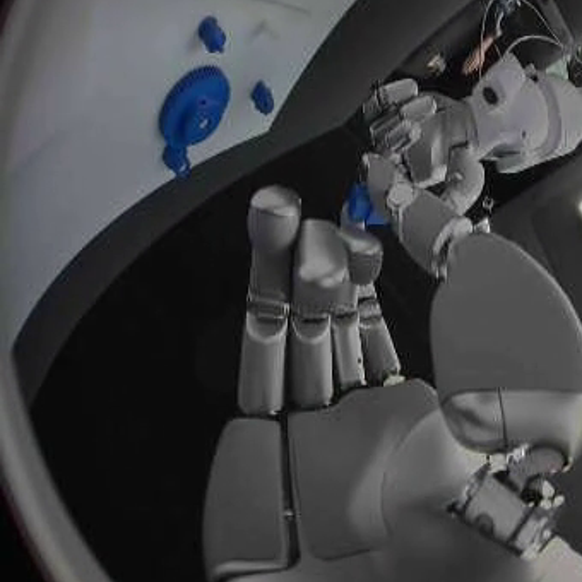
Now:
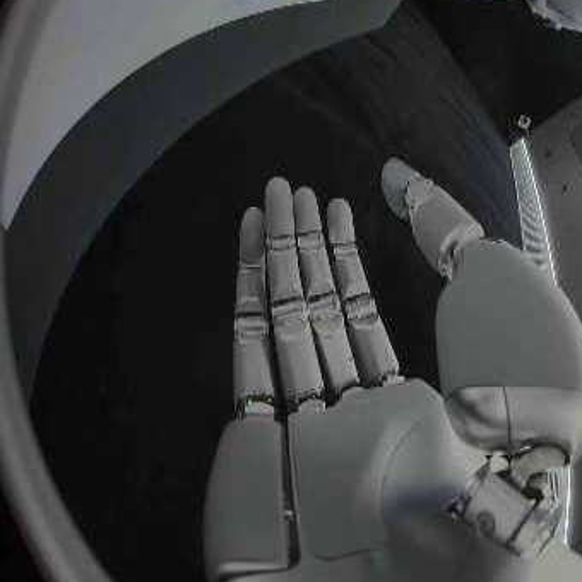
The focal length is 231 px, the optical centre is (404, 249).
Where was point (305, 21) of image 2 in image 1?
[245, 152]
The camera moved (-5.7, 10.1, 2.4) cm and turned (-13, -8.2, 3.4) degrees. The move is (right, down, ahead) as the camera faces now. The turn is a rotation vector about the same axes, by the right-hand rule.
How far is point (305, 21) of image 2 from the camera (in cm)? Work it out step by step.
Match in image 1: (245, 152)
Lens distortion: too large to triangulate
Depth ≈ 25.7 cm
